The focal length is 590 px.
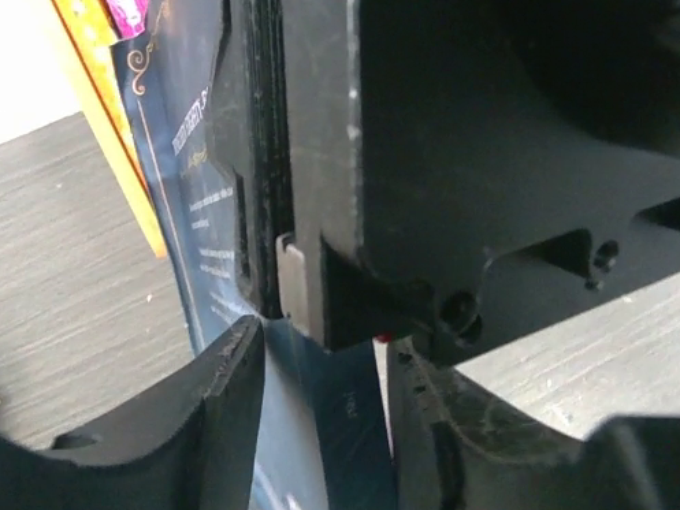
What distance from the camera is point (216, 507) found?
8.3cm

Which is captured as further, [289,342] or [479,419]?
[289,342]

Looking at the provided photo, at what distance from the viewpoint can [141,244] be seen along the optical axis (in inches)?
20.09

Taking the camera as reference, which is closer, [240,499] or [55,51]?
[240,499]

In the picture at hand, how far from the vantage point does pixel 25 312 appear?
0.49 meters

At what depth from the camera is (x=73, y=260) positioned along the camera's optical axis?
0.51 meters

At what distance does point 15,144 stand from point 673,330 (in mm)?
598

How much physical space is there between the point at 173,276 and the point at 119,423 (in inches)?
17.33

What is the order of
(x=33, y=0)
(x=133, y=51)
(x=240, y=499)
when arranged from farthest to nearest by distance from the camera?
(x=33, y=0) → (x=133, y=51) → (x=240, y=499)

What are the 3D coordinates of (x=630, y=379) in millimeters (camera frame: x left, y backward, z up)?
(-221, -452, -95)

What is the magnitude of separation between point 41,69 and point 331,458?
54.2 centimetres

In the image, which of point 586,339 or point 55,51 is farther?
point 586,339

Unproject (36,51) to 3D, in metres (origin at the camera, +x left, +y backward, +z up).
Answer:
(0.271, -0.517, 0.182)

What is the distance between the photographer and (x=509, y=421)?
0.08 metres

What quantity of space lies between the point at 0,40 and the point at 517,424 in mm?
560

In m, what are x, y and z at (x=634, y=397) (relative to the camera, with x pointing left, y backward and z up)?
(-0.222, -0.448, -0.107)

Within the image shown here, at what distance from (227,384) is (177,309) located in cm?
41.3

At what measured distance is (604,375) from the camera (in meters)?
0.46

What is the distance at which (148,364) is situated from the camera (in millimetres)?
473

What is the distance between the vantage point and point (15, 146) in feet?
1.81

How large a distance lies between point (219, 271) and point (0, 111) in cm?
49.1

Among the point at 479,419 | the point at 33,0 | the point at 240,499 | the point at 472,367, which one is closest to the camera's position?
the point at 479,419

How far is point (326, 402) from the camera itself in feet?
0.39
